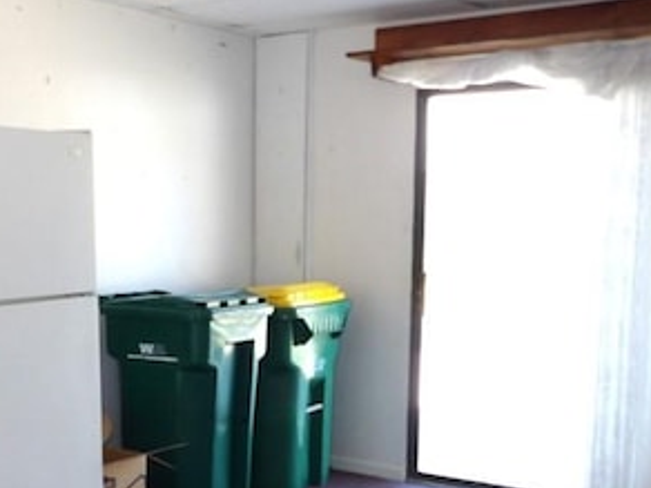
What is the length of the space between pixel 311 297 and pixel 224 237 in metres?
0.75

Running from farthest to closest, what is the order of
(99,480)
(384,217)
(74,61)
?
(384,217) > (74,61) > (99,480)

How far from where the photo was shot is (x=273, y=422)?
4953mm

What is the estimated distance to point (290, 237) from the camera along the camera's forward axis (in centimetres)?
570

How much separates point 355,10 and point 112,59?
1170mm

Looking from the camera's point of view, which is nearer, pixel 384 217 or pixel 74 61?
pixel 74 61

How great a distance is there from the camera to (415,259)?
5.32 meters

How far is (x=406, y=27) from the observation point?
16.7ft

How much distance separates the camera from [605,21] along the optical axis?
4583 mm

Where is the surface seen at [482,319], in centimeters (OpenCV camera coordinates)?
(87, 43, 589)

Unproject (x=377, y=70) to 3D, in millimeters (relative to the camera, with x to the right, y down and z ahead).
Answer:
(244, -837, 5169)

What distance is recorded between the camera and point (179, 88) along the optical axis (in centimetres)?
519

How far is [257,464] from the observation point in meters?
4.98

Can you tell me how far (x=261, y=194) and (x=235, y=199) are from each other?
0.19 meters

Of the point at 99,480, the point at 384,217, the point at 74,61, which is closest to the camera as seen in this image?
the point at 99,480

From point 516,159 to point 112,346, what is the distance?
93.6 inches

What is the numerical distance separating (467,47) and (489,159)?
35.0 inches

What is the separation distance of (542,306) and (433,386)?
36.5 inches

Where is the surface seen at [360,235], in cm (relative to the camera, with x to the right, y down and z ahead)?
(18, -4, 549)

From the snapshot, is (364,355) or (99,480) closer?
(99,480)

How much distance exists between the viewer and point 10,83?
4.22 metres

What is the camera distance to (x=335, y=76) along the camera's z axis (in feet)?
18.1

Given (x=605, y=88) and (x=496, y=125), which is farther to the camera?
(x=496, y=125)
